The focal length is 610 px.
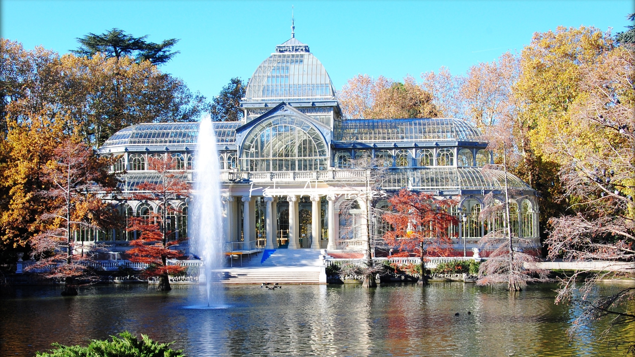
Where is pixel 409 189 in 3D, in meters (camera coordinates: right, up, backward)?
(7.15, -0.83, -47.47)

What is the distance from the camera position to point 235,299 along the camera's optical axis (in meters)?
31.8

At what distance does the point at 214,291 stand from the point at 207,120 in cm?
911

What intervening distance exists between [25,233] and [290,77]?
24825 mm

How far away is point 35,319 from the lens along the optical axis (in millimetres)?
26625

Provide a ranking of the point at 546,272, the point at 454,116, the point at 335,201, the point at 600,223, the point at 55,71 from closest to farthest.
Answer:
1. the point at 600,223
2. the point at 546,272
3. the point at 335,201
4. the point at 55,71
5. the point at 454,116

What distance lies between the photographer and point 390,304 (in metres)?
30.0

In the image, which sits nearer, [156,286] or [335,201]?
[156,286]

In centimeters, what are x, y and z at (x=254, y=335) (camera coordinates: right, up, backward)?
(-234, -585, -2294)

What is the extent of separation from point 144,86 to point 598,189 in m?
55.9

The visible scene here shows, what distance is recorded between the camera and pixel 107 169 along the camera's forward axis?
43.3m

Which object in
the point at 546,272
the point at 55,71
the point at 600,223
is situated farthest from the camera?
the point at 55,71

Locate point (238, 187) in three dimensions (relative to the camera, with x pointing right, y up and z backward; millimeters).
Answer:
(-6233, -748, -48688)

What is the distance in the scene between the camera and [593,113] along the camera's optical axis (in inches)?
627

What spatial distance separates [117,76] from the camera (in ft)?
209

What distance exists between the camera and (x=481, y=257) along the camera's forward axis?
138 ft

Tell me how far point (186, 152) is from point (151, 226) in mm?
15435

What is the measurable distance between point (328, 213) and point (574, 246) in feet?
109

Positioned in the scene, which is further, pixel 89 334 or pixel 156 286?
pixel 156 286

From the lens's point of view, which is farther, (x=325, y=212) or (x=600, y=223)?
(x=325, y=212)

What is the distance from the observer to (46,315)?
90.5 feet

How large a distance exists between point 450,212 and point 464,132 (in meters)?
7.92

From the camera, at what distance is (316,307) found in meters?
29.2
